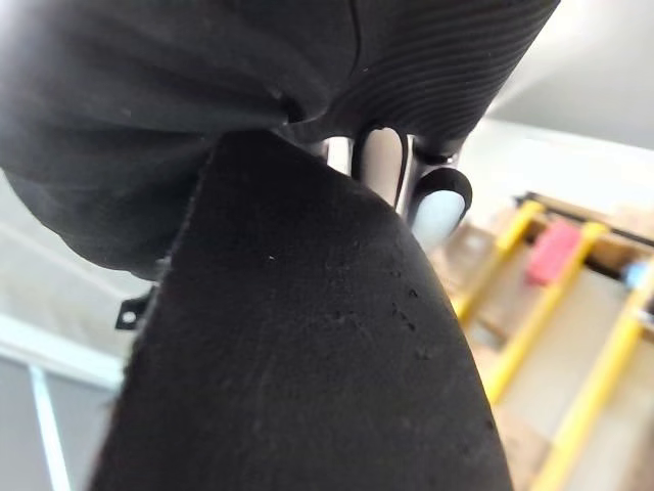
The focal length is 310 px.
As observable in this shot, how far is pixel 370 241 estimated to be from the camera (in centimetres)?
6.4

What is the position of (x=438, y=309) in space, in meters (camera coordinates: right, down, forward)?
(0.025, 0.011, 0.064)

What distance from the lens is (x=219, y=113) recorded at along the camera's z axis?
0.048m

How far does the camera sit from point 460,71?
6.8 centimetres

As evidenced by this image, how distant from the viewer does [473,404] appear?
2.16 inches

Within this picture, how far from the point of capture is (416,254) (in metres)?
0.070

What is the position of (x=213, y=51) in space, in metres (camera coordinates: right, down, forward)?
(-0.014, -0.028, 0.041)

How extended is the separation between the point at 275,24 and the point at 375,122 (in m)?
0.048

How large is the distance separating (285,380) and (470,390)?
0.118 feet

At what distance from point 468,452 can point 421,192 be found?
0.247 ft

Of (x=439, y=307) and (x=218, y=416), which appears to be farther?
(x=439, y=307)

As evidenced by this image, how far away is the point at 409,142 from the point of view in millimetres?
92

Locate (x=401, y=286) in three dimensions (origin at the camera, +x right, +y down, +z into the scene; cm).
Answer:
(1.6, 0.6, 6.2)

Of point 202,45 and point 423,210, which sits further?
point 423,210

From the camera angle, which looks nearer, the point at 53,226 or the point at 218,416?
the point at 218,416

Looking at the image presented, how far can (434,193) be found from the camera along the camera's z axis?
0.099 metres

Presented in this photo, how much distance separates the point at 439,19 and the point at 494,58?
16 mm

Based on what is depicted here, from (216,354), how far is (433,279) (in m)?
0.049

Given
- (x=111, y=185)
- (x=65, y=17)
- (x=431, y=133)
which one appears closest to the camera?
(x=65, y=17)

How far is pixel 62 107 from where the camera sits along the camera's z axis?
0.043 meters

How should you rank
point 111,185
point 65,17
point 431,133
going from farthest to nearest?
1. point 431,133
2. point 111,185
3. point 65,17

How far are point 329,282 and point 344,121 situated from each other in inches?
1.88

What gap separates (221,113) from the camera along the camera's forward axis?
4.8 centimetres
